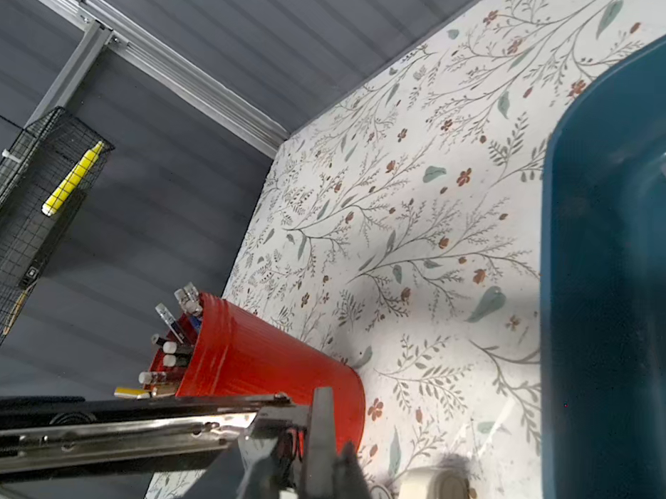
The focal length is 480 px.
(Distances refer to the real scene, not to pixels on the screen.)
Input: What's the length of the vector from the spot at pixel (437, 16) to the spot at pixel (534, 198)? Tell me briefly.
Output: Estimated: 37.8 cm.
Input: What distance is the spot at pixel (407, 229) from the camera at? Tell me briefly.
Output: Approximately 46.6 cm.
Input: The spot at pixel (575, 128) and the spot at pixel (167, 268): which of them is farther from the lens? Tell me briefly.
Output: The spot at pixel (167, 268) is further.
